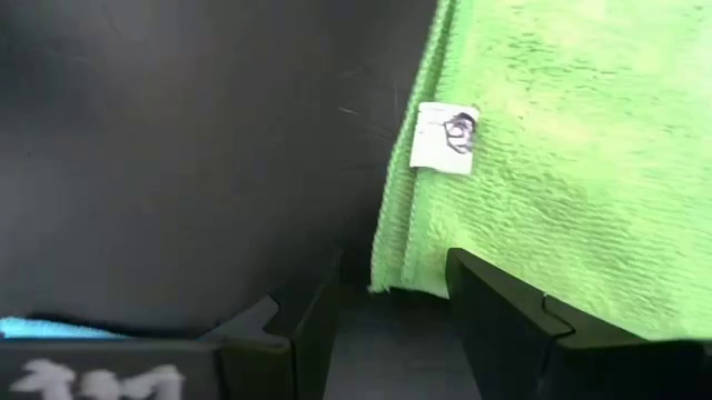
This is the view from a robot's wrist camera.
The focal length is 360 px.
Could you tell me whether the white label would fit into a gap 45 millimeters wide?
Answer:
Yes
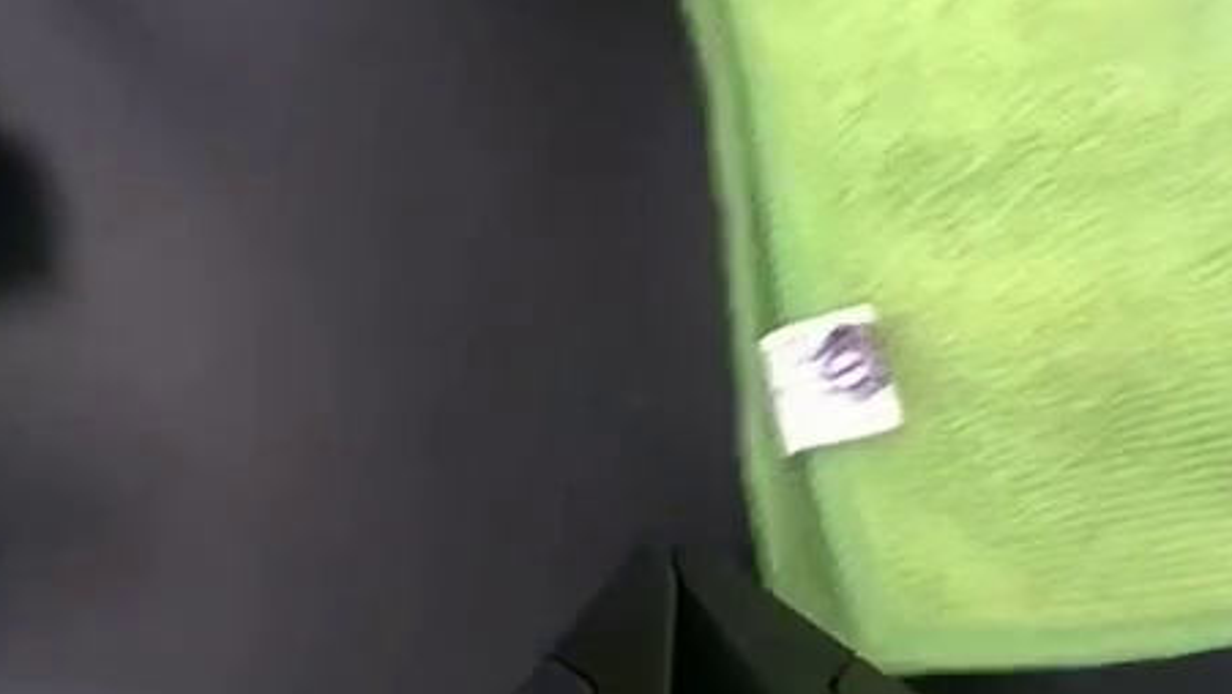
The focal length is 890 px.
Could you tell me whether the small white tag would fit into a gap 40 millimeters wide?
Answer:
Yes
